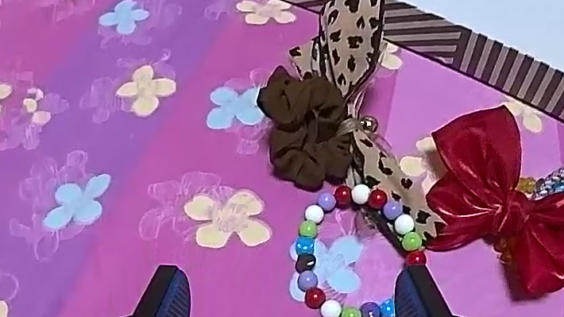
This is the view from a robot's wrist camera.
<question>will need to grip the brown scrunchie, how wide is it</question>
<answer>approximately 40 mm</answer>
<question>how long is the brown scrunchie</question>
<answer>approximately 58 mm</answer>
<question>Along the viewing direction, how far away is the leopard ribbon?</question>
<answer>approximately 258 mm</answer>
